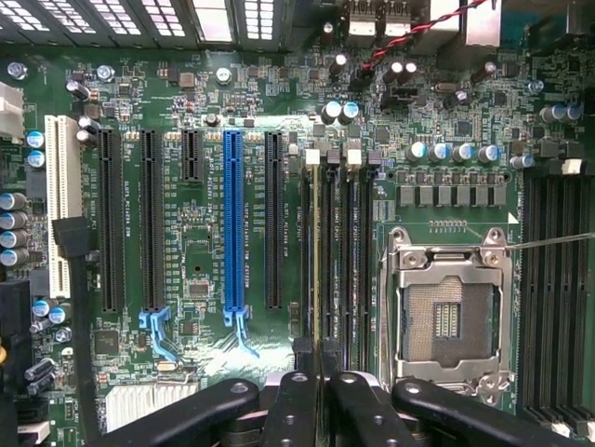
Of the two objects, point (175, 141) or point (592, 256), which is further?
point (592, 256)

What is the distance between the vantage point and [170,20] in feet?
0.52

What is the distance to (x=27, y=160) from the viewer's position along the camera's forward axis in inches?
6.84

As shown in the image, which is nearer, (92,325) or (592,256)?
(92,325)

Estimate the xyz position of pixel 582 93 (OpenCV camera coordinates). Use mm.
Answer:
(162, -76, 205)

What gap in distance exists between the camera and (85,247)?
0.560 feet

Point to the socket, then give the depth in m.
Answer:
(450, 307), 0.201 m

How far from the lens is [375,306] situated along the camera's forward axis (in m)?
0.20

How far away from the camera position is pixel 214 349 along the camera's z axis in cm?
19.3

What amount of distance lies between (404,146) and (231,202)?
9.7 cm

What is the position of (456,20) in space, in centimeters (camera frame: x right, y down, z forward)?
(7.4, -9.6, 16.8)

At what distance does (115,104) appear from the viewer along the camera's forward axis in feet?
0.60

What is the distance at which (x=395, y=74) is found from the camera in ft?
0.61

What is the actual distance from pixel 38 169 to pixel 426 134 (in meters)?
0.20

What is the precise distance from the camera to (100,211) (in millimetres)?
178

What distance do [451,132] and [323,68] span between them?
0.08 m

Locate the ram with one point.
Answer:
(317, 261)
